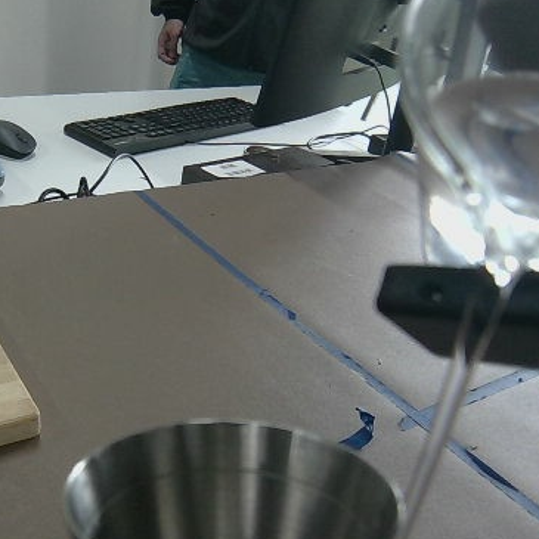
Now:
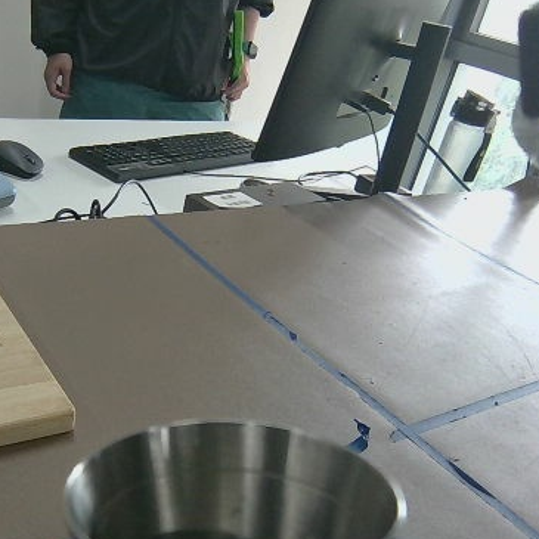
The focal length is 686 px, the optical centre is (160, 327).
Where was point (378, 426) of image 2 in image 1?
[386, 413]
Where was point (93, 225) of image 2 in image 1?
[78, 204]
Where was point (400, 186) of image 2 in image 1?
[415, 144]
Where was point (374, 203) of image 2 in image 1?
[385, 164]
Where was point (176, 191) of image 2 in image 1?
[175, 163]
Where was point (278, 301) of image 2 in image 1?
[276, 278]
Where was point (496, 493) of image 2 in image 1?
[520, 486]
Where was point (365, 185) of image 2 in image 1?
[378, 145]
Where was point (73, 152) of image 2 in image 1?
[67, 129]
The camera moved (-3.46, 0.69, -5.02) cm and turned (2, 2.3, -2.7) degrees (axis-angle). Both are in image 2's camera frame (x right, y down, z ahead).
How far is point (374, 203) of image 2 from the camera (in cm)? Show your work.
Same point in image 1: (385, 164)
Lens distortion: small
Corrected for the turn = (385, 164) rotated by (-2, -2.3, 2.7) degrees = (360, 201)
Disparity in x = 360 - 374 = -14 px
Pixels from centre = 360 - 160 = 200 px
Depth = (focal length × move right - pixels from centre × move ahead) / disparity = (686 × (-3.46) - 200 × (-5.02)) / (-14) = (-2373.56 - (-1004)) / (-14) = -1369.56 / (-14) = 97.8 cm
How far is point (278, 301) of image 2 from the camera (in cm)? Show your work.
Same point in image 1: (276, 278)
Lens distortion: small
Corrected for the turn = (276, 278) rotated by (-2, -2.3, 2.7) degrees = (249, 307)
Disparity in x = 249 - 278 = -29 px
Pixels from centre = 249 - 160 = 89 px
Depth = (focal length × move right - pixels from centre × move ahead) / disparity = (686 × (-3.46) - 89 × (-5.02)) / (-29) = (-2373.56 - (-446.78)) / (-29) = -1926.78 / (-29) = 66.4 cm
